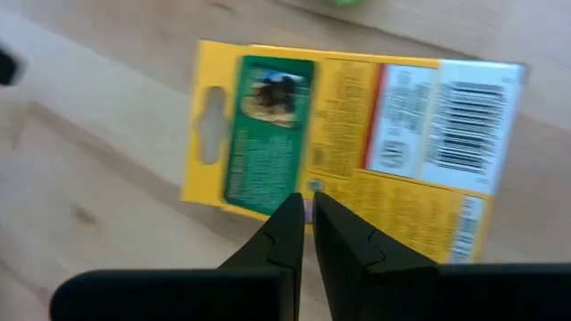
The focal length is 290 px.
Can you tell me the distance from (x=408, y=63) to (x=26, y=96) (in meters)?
0.222

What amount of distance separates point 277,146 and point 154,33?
92 millimetres

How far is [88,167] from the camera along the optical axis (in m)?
0.169

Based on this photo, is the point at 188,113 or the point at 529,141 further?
the point at 188,113

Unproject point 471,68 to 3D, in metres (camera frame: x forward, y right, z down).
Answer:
(0.094, 0.059, -0.030)

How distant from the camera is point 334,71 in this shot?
0.108 m

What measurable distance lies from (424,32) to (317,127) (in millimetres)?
52

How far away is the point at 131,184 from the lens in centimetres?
15.9

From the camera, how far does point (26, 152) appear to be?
0.187 meters

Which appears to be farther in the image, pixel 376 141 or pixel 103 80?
pixel 103 80

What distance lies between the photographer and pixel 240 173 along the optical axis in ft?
0.403

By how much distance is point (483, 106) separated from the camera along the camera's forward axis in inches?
3.66

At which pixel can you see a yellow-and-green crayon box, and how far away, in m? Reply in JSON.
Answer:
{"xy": [354, 143], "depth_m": 0.107}

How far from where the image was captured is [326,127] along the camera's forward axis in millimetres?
110

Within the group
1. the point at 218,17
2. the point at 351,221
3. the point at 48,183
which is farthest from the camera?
the point at 48,183

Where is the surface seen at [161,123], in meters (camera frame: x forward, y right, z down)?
(0.150, -0.063, -0.019)

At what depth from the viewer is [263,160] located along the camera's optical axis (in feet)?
0.390

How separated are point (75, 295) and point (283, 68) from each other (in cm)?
9.7
